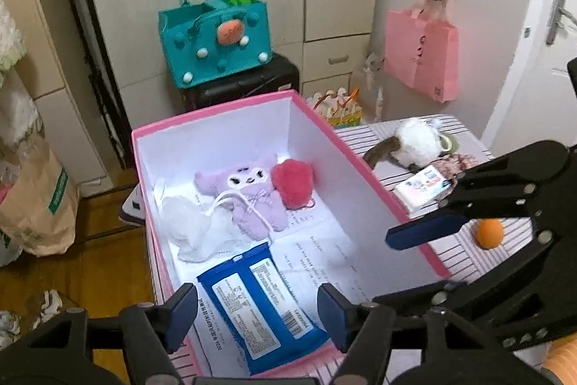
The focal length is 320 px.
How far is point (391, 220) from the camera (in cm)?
27.4
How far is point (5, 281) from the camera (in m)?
1.030
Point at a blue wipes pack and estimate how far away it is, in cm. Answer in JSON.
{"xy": [266, 321], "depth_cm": 29.1}
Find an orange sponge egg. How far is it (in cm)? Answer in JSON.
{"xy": [488, 231], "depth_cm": 33.7}
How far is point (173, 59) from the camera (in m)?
0.756
